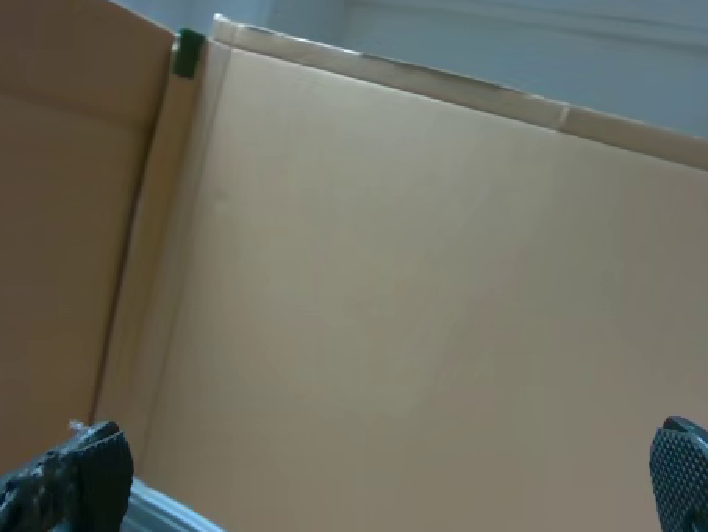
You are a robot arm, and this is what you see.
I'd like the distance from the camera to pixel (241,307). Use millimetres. 774
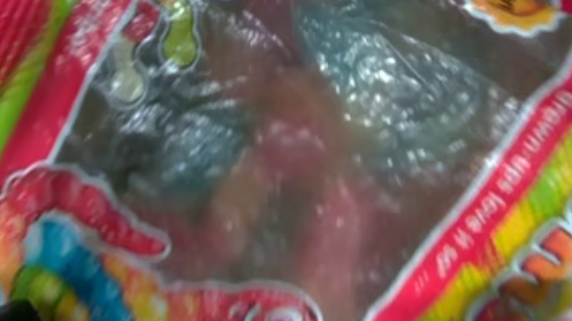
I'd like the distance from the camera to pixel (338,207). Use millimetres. 97
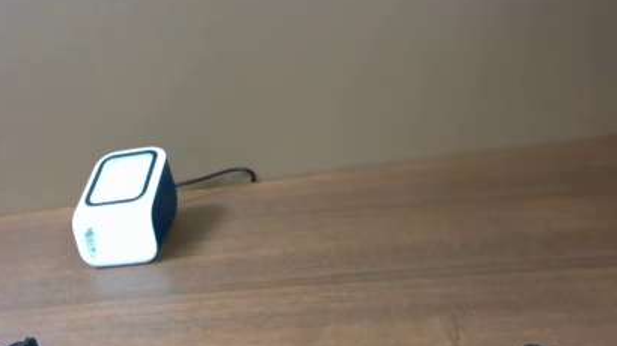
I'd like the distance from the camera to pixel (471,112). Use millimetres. 599
